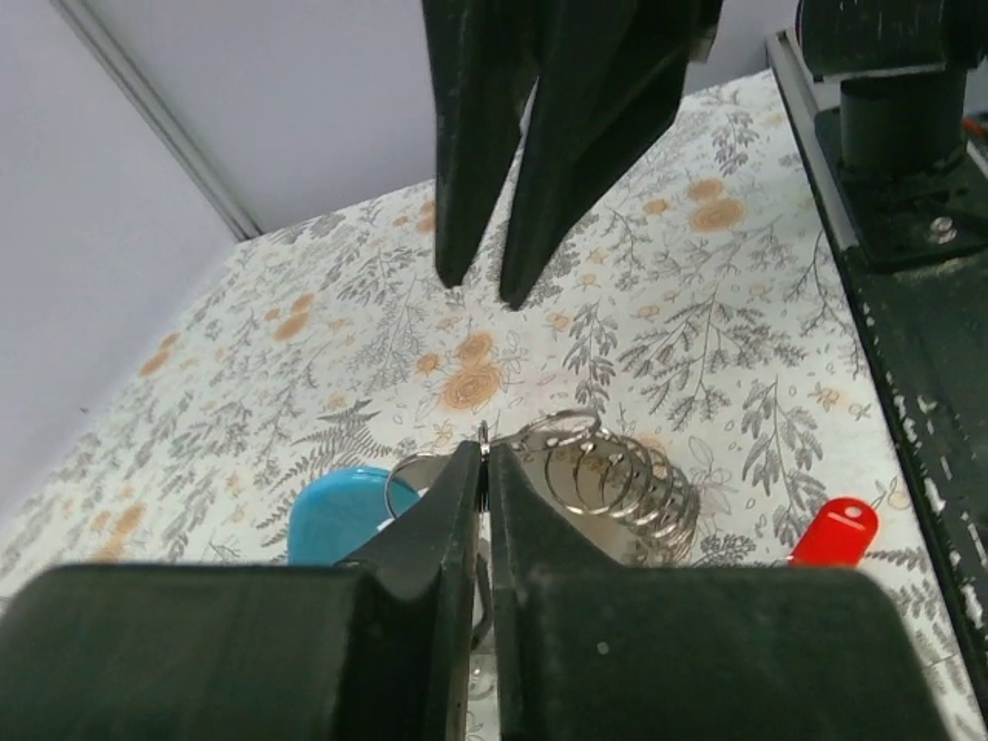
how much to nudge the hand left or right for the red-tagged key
14.4 centimeters right.

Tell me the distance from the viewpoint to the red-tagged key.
Approximately 24.4 centimeters.

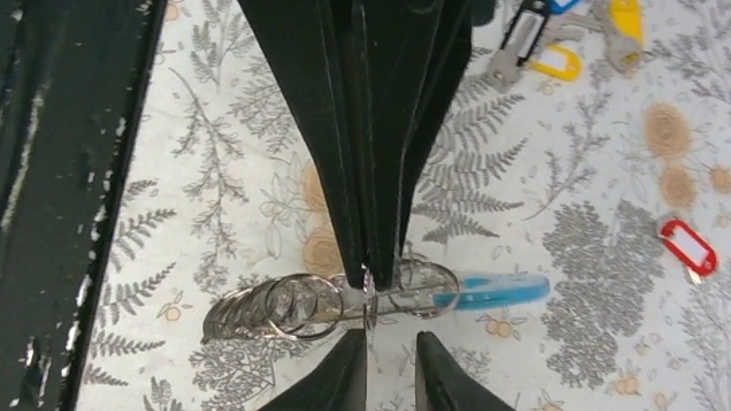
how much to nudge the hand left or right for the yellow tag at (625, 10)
16.3 centimeters right.

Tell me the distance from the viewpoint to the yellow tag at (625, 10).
Approximately 36.7 centimeters.

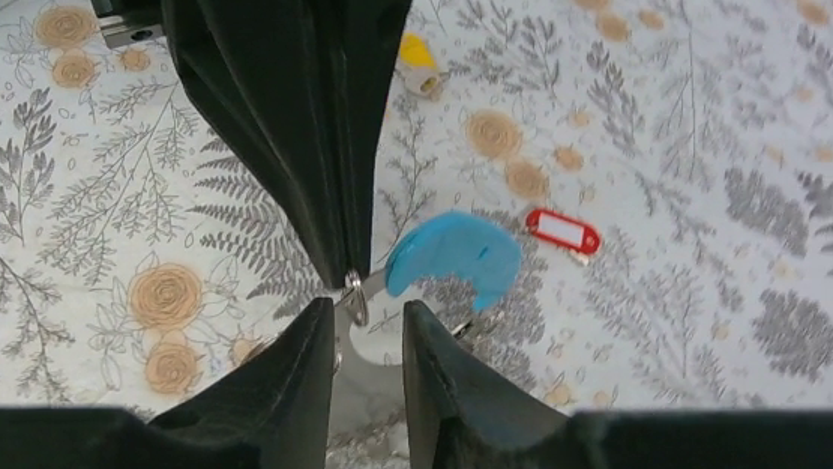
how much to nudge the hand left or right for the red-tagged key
11.4 centimeters right.

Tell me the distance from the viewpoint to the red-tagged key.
Approximately 37.3 centimeters.

